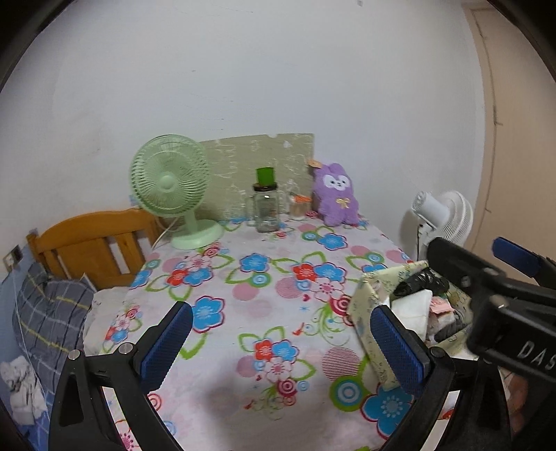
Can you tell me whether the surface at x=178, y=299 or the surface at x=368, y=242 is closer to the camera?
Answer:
surface at x=178, y=299
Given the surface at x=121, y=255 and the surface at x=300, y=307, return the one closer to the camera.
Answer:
surface at x=300, y=307
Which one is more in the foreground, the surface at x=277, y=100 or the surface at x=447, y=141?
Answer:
surface at x=277, y=100
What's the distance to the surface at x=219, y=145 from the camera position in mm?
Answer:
620
